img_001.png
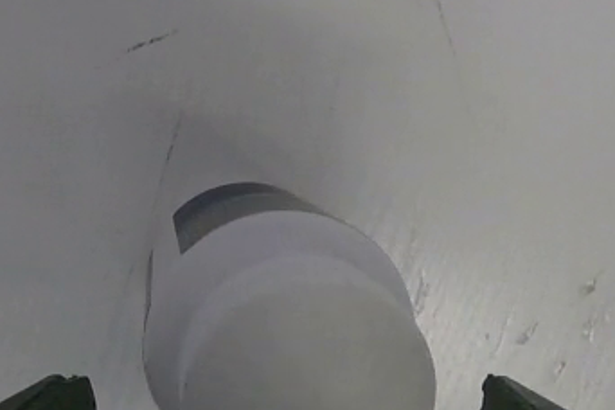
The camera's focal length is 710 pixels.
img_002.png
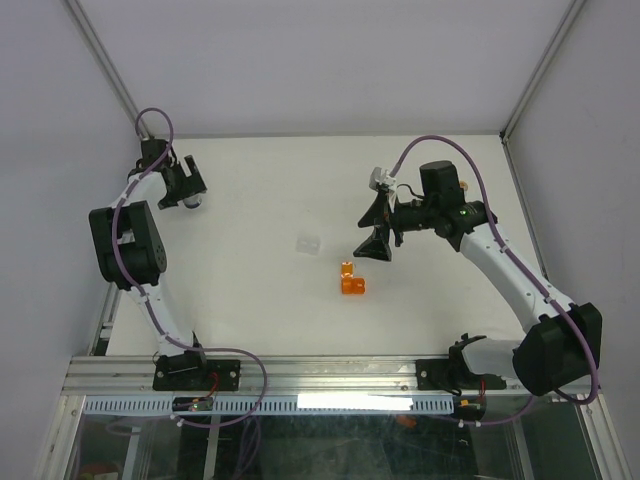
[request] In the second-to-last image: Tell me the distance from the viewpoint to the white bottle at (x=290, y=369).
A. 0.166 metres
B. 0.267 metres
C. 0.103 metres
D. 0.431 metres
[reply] C
